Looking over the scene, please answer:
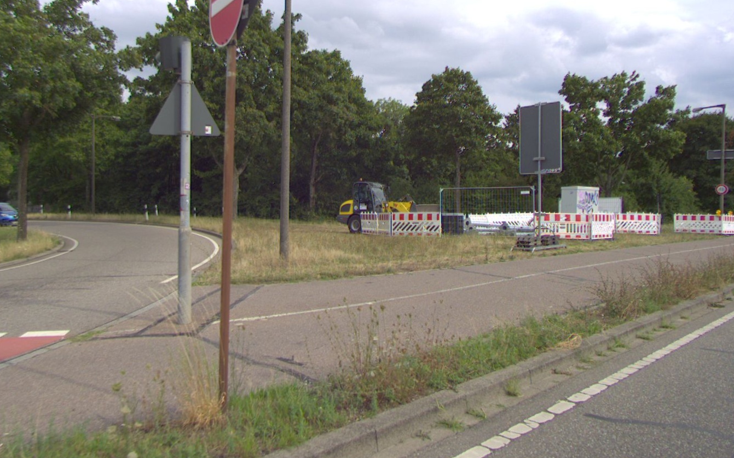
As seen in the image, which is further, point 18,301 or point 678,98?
point 678,98

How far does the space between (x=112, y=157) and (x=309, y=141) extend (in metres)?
19.5

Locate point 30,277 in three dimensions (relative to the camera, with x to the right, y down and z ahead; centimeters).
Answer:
(-689, 98, 1046)

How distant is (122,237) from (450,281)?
1796 centimetres

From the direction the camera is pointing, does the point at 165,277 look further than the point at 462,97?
No

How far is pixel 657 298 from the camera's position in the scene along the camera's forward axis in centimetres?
852

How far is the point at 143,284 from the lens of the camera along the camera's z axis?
9.13 meters

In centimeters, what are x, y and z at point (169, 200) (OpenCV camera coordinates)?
(-1860, -259, 4938)

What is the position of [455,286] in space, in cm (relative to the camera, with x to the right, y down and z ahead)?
(144, 91, 939)

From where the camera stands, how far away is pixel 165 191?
2088 inches

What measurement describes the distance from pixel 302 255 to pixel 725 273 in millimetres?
8348

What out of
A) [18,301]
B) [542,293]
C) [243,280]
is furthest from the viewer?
[243,280]

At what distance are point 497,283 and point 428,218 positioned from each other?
12485mm

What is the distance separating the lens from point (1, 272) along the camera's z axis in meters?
11.5

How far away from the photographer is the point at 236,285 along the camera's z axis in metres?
9.13

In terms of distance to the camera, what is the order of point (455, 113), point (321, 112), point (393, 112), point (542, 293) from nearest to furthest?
1. point (542, 293)
2. point (321, 112)
3. point (455, 113)
4. point (393, 112)

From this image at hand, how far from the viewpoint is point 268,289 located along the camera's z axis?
8.69 metres

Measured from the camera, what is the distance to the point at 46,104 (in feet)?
57.6

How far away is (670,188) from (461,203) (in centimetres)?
2061

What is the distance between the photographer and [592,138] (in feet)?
135

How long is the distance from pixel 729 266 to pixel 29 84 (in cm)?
2110

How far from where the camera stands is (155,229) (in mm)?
27134

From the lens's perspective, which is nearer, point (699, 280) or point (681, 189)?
point (699, 280)
